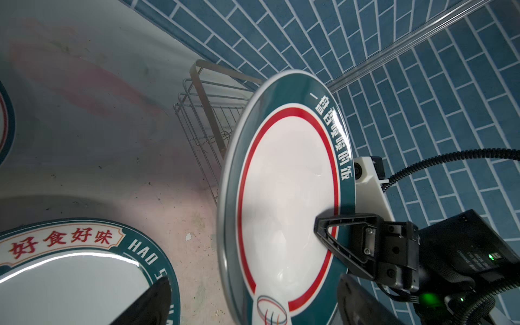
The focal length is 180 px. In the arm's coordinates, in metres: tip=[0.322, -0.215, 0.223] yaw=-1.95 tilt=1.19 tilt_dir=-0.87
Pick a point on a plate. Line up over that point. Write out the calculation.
Plate: at (288, 181)
Spot straight below the gripper: (241, 283)
Gap right in the image ≈ 0.045 m
Gap up in the image ≈ 0.073 m
Image right, in the arm's axes = (cos(yaw), sin(yaw)) = (cos(-1.95), sin(-1.95)) = (-0.370, -0.929)
Image up, in the arm's axes = (-sin(yaw), cos(yaw)) = (0.929, -0.370)
Move = gap right * image right + gap up * image up = 0.045 * (-0.370, -0.929) + 0.073 * (0.929, -0.370) = (0.051, -0.069) m
Goal = tip + move = (0.322, -0.215) + (0.051, -0.069) = (0.373, -0.284) m
Length of the move = sqrt(0.051^2 + (-0.069)^2) = 0.086 m
Lined up before the move (within 0.02 m)? 0.086 >= 0.02, so no
